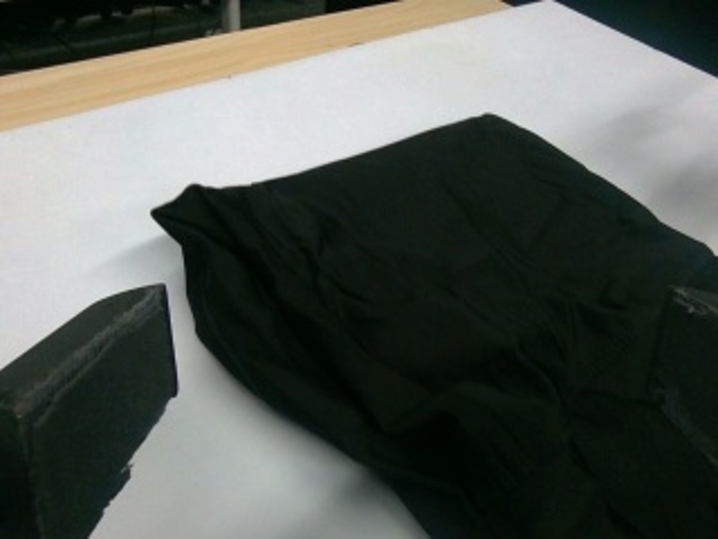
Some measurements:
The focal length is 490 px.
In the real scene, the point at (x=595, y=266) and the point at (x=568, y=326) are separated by 4.6 cm, point to point.
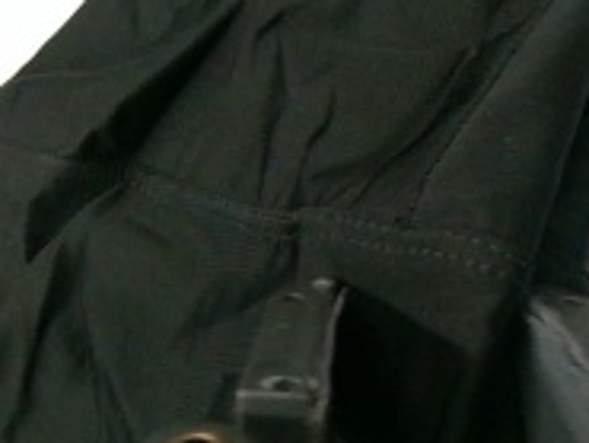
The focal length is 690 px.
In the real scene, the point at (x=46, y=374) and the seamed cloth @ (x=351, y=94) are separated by 8.9 cm, point to point.
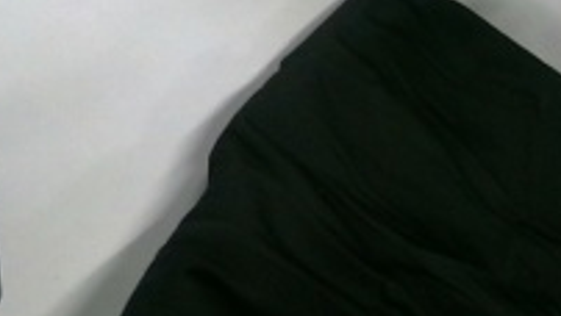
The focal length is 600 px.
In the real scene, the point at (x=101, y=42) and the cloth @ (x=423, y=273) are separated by 11.6 cm, point to point.
